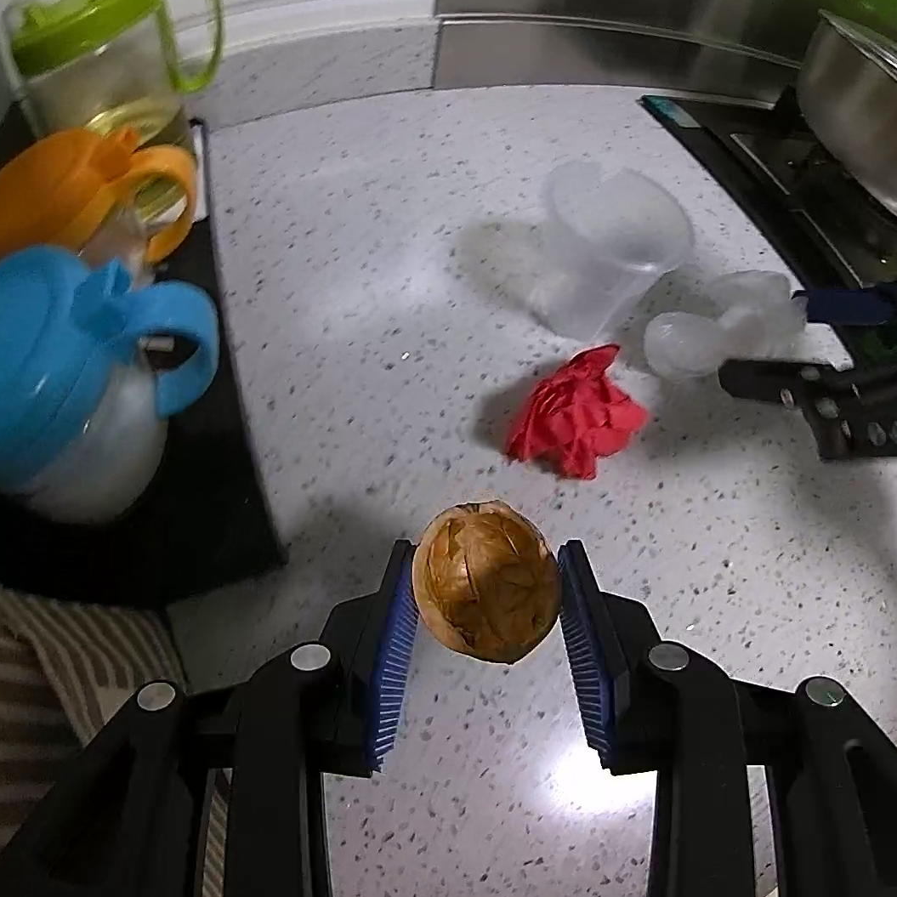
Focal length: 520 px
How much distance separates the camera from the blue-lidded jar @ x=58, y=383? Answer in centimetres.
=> Around 11.3 centimeters
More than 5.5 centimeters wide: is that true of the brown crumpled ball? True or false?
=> False
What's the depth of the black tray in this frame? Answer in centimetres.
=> Around 19.5 centimeters
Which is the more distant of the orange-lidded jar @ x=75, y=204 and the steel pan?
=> The steel pan
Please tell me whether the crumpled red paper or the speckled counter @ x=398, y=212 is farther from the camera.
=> The speckled counter
